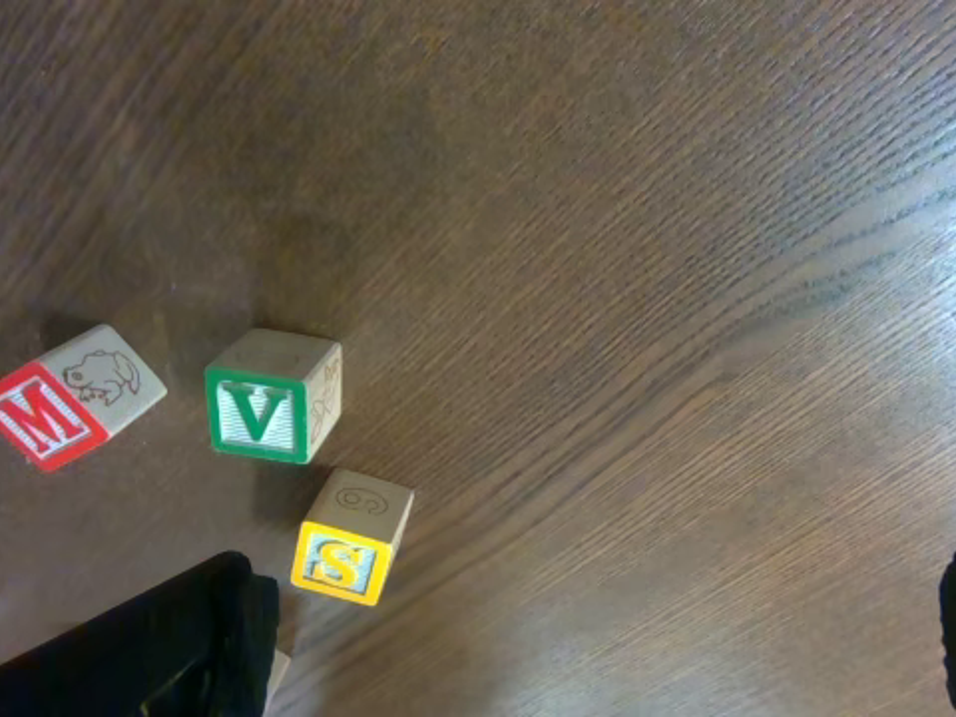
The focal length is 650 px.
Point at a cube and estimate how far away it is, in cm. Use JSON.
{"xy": [353, 526], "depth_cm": 21.4}
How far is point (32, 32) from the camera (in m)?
0.176
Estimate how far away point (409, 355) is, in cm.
21.6
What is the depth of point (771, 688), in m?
0.284
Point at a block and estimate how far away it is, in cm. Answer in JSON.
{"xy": [78, 395], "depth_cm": 19.2}
